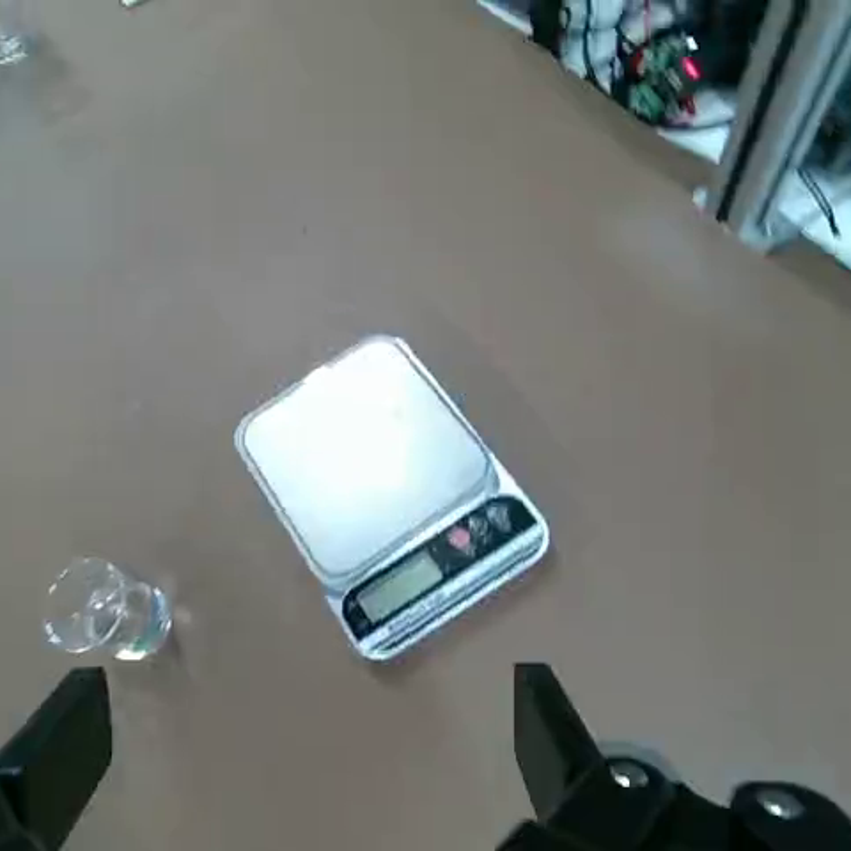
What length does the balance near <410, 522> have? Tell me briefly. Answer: My estimate is 198 mm.
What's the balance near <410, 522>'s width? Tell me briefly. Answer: 141 mm
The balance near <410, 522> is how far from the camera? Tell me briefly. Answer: Roughly 442 mm.
